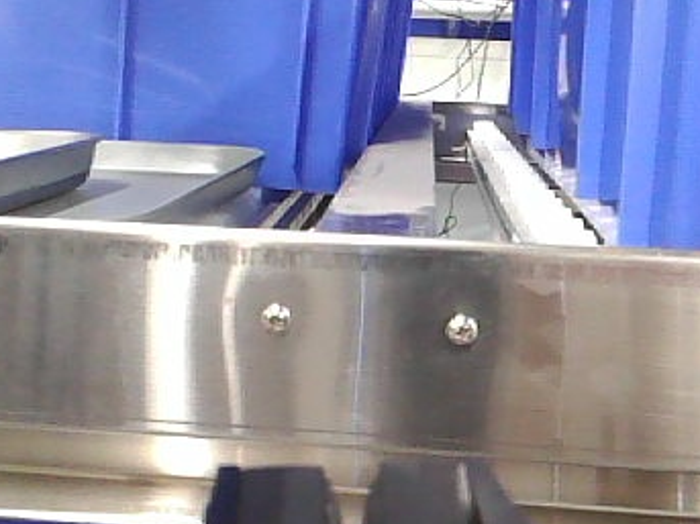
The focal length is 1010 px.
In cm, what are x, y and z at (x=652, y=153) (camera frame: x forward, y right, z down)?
(34.3, 10.3, -3.7)

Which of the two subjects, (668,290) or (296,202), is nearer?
(668,290)

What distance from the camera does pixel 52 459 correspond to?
0.307m

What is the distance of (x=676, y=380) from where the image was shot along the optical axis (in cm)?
28.3

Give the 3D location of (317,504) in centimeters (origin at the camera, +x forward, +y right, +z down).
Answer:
(9.9, -0.3, 2.4)

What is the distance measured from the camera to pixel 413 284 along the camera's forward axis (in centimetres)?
28.6

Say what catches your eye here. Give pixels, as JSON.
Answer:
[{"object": "roller track", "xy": [539, 188]}]

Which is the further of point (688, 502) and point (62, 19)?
point (62, 19)

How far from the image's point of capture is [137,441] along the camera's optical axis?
303mm

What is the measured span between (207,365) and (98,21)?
323 mm

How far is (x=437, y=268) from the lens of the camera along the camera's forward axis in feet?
0.929

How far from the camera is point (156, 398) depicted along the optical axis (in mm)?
300

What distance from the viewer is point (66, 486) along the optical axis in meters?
0.310

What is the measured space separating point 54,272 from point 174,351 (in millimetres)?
42

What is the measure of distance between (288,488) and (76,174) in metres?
0.387

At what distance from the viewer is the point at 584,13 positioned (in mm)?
562

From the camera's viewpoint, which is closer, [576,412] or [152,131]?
[576,412]

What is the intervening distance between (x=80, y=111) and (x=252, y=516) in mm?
508
